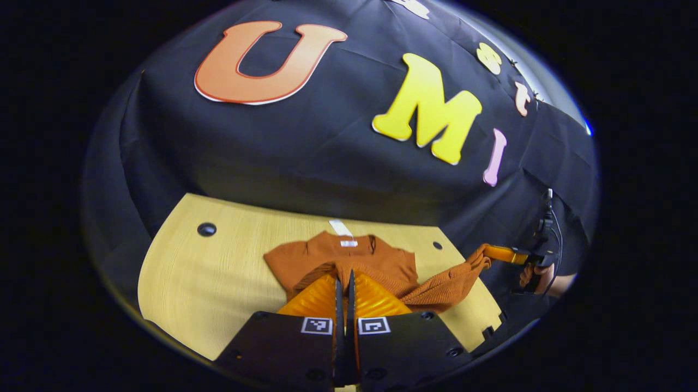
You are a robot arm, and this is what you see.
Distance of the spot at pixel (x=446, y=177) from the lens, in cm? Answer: 52.4 cm.
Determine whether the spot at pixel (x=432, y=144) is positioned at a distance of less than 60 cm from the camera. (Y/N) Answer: Y.
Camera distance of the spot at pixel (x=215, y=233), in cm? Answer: 33.2 cm.
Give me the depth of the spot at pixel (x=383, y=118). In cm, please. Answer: 36.1 cm.
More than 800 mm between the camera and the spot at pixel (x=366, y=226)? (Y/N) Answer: N.
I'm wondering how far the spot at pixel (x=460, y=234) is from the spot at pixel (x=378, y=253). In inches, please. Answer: 27.9 in.
